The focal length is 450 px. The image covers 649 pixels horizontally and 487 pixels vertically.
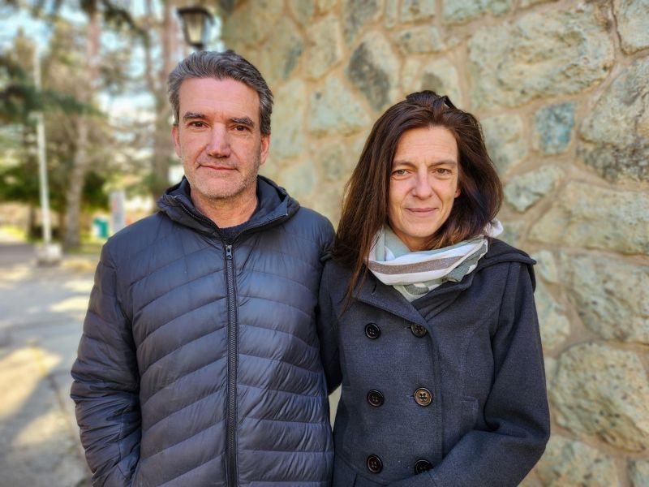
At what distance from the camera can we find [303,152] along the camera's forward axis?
3.05m

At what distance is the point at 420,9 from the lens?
2262 millimetres

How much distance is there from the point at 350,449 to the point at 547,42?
168cm

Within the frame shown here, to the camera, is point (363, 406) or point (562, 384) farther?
point (562, 384)

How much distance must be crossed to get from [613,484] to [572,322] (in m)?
0.57

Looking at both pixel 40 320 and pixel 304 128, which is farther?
pixel 40 320

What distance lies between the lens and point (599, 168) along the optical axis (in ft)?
5.42

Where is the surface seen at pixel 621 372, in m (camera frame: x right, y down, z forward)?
(1.03, 0.45, 1.58)

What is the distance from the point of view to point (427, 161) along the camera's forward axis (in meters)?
1.34

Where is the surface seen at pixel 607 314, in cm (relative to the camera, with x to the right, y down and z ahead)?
(101, 25, 162)

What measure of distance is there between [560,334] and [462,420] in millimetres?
749

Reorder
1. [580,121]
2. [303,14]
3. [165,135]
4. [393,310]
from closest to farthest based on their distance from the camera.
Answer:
[393,310], [580,121], [303,14], [165,135]

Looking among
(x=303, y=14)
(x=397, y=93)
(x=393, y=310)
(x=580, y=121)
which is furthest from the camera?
(x=303, y=14)

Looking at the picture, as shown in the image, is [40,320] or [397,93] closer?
[397,93]

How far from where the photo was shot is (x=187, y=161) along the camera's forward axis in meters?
1.52

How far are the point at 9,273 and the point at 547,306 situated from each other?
586 inches

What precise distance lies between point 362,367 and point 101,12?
656cm

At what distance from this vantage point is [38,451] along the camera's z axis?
10.8ft

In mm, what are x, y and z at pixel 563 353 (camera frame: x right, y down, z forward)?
(928, 427, 1764)

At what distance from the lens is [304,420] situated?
1.48m

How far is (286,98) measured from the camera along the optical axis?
3.16 m

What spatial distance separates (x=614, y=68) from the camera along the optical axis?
1609 mm

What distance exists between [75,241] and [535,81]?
70.7ft
